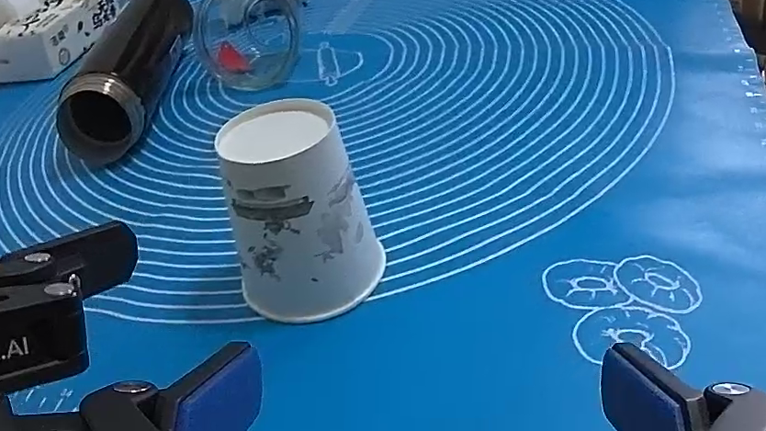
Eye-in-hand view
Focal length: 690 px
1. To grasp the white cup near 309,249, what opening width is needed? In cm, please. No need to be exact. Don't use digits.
five centimetres
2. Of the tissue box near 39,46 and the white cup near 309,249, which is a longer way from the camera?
the tissue box
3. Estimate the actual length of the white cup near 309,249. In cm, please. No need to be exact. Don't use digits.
ten centimetres
